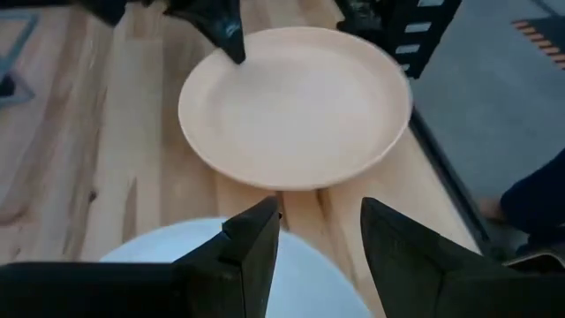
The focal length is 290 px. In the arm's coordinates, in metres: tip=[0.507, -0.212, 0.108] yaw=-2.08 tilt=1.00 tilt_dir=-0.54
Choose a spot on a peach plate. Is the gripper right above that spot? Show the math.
Peach plate: at (296, 106)
Spot straight below the gripper: (293, 282)
Gap right in the picture: about 0.005 m
Gap up in the picture: about 0.169 m
Picture right, in the arm's axes = (cos(yaw), sin(yaw)) = (cos(-2.08), sin(-2.08)) = (-0.487, -0.873)
Picture up, in the arm's axes = (-sin(yaw), cos(yaw)) = (0.873, -0.487)
Move = gap right * picture right + gap up * picture up = 0.005 * (-0.487, -0.873) + 0.169 * (0.873, -0.487) = (0.145, -0.087) m
Goal = tip + move = (0.507, -0.212) + (0.145, -0.087) = (0.652, -0.299) m
Distance to move = sqrt(0.145^2 + (-0.087)^2) = 0.169 m
Lined up (within 0.02 m)? 0.169 >= 0.02, so no
